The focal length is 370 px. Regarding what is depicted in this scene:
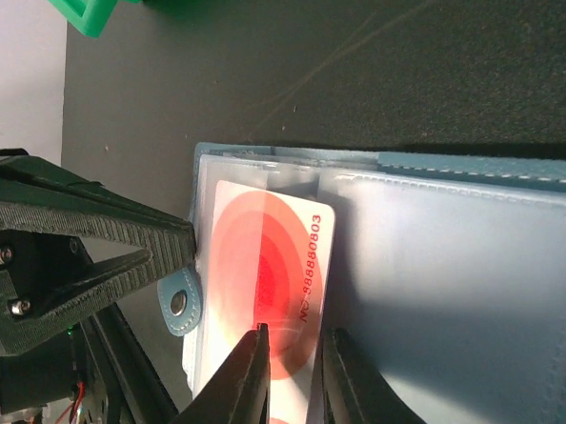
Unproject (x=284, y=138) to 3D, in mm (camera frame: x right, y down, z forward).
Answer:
(0, -24, 121)

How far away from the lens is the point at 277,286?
0.100m

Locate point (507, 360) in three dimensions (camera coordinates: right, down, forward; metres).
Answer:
(0.042, 0.028, 0.067)

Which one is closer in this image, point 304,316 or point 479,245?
point 479,245

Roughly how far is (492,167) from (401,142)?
2.2cm

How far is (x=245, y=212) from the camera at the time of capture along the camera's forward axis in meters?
0.112

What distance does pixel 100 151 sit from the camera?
0.324 m

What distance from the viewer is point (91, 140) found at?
0.352 meters

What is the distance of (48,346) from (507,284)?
35.4 cm

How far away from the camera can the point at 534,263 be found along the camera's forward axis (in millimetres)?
64

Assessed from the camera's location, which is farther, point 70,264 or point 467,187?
point 70,264

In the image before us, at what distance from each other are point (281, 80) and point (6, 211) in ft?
0.325

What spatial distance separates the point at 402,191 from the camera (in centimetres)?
8.4

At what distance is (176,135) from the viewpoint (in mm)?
191

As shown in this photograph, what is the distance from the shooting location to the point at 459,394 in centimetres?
7.4

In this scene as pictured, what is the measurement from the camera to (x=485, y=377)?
7.0cm

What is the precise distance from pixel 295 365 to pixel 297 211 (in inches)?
1.56

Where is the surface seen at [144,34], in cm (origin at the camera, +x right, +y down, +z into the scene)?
(-8.7, -11.1, 23.4)

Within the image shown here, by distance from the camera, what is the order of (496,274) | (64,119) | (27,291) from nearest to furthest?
(496,274) → (27,291) → (64,119)

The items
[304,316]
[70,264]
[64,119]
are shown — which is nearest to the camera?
[304,316]

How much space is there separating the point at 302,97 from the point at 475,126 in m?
0.055

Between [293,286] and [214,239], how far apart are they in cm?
4.2

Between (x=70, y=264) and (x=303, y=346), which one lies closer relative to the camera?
(x=303, y=346)
